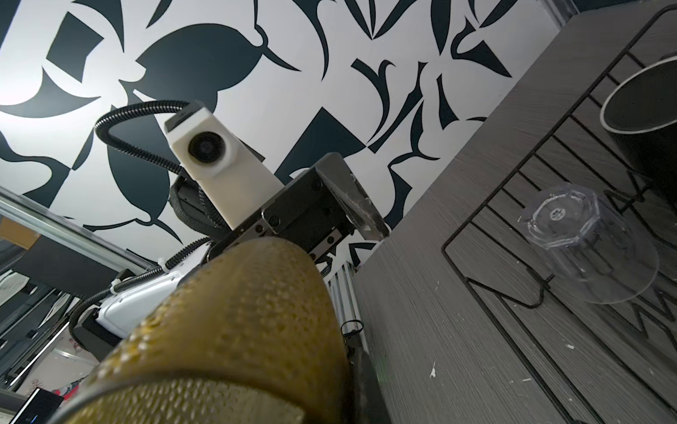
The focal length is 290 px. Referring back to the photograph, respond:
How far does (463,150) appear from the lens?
630 mm

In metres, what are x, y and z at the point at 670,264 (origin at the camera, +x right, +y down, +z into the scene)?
(0.317, 0.046, 0.274)

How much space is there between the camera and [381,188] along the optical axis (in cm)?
73.6

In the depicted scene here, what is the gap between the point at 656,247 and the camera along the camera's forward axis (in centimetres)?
28.7

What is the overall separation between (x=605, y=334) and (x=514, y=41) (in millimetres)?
598

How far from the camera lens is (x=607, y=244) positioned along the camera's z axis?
0.816 ft

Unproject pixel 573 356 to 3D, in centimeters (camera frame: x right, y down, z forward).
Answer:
(24.3, 13.9, 30.2)

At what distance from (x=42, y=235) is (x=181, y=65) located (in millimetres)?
454

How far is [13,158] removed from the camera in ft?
1.962

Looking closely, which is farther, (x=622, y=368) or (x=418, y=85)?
(x=418, y=85)

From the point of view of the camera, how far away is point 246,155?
20.6cm

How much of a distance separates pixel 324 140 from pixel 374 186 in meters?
0.168

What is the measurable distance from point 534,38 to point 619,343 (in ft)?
2.049

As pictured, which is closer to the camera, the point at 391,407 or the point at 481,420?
the point at 481,420

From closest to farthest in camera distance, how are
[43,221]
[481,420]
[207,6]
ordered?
[481,420]
[207,6]
[43,221]

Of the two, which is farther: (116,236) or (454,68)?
(116,236)

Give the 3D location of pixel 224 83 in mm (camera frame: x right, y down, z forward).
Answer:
(-234, -248, 593)

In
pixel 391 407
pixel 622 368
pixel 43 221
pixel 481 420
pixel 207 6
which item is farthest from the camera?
pixel 43 221

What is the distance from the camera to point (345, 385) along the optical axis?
7.6 cm

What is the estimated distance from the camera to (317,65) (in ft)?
1.979

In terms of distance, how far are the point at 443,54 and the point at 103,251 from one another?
2.840ft

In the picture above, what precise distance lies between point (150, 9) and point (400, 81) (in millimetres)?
500

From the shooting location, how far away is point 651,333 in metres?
0.263
